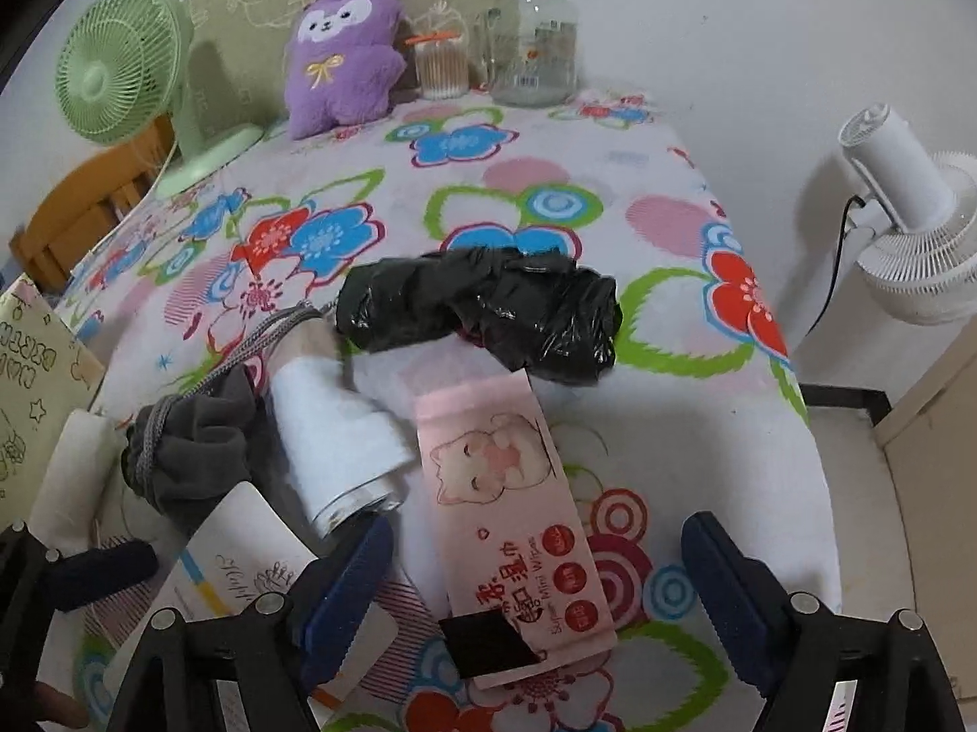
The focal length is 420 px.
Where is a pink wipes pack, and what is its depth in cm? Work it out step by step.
Location: (510, 535)
Edges: (438, 548), (574, 504)
Apparent size = √((574 - 438)² + (548 - 504)²) = 143 px
Real size ≈ 4.0 cm
Depth = focal length · real size / apparent size = 420 · 4.0 / 143 = 11.7 cm
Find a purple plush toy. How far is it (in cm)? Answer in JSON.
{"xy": [334, 80], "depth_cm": 28.1}
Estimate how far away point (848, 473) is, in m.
0.87
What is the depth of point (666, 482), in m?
0.12
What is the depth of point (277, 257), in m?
0.20
